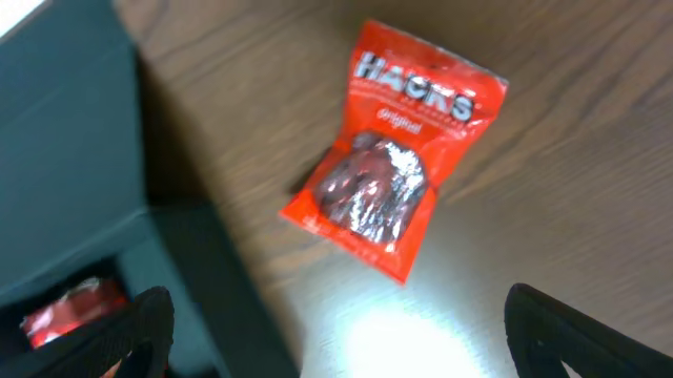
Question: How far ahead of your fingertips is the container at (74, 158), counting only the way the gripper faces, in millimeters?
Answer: 191

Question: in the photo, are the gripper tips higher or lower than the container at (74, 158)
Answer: lower

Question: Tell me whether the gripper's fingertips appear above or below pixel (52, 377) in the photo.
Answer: above

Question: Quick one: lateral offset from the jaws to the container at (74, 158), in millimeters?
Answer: 215 to the left

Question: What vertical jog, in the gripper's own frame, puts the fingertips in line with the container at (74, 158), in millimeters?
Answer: 23 down

